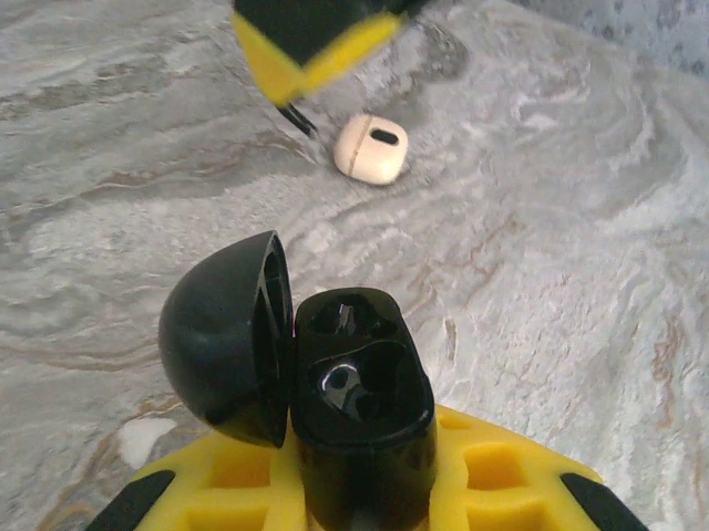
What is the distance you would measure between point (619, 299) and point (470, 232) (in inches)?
3.88

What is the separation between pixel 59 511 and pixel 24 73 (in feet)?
0.951

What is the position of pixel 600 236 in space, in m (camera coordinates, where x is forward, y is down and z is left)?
(0.294, -0.020, -0.164)

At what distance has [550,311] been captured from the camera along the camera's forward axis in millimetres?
249

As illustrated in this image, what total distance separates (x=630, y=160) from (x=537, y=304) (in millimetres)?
194

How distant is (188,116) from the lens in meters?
0.297

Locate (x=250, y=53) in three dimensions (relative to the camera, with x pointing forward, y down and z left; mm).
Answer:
(173, -85, 44)

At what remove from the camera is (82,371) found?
7.36 inches

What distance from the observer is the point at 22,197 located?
235 mm

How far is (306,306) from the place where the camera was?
0.086 metres

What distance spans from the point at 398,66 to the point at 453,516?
390mm

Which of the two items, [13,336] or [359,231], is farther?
[359,231]

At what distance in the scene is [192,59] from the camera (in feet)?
1.110

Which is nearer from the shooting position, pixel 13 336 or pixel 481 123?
pixel 13 336

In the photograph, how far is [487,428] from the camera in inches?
2.88

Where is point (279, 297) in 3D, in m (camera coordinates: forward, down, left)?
(0.082, 0.006, 0.015)

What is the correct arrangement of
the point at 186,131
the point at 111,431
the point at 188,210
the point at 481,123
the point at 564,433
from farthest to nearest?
the point at 481,123
the point at 186,131
the point at 188,210
the point at 564,433
the point at 111,431

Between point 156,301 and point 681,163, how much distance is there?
418mm

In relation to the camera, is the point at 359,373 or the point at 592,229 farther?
the point at 592,229

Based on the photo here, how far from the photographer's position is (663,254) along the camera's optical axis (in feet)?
0.961

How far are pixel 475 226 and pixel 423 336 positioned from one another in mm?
93

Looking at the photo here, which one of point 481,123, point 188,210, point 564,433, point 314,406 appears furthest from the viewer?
point 481,123

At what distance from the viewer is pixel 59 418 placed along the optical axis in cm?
17.5
